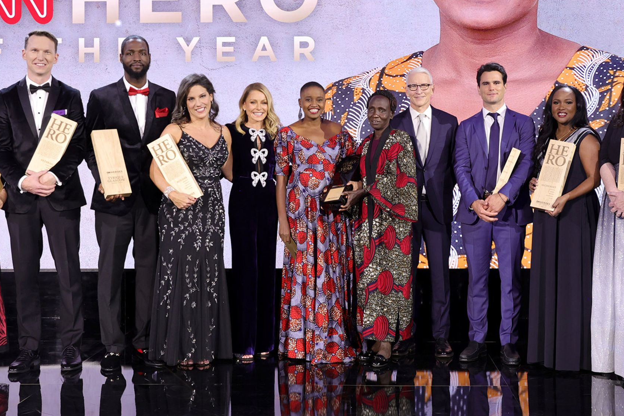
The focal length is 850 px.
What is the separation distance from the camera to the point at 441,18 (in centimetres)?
625

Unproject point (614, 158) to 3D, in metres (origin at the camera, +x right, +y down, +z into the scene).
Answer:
(1.67, -0.27, 4.55)

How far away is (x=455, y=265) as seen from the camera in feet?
20.2

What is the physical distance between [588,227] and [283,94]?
8.48ft

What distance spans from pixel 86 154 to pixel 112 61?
1.55m

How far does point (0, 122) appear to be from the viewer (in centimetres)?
500

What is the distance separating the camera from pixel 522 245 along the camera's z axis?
519 centimetres

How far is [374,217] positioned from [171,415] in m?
1.76

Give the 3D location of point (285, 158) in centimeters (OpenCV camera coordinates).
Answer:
(-16, -30, 516)

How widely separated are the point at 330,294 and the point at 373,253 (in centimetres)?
36

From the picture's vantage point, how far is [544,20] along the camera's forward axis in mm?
6184

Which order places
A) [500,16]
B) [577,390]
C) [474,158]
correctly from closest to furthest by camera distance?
[577,390] → [474,158] → [500,16]

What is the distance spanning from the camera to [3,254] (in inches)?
265

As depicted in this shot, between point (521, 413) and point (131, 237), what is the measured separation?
261 cm

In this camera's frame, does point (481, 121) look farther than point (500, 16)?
No

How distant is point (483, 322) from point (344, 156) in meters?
1.36

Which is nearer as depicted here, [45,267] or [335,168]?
[335,168]

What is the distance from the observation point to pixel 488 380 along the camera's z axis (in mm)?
4751

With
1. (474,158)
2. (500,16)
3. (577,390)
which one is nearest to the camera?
(577,390)

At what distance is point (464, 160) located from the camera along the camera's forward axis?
526cm

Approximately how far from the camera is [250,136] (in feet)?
17.2

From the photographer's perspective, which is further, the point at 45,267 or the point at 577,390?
the point at 45,267

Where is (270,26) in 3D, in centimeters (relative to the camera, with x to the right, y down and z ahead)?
(-31, -137, 639)
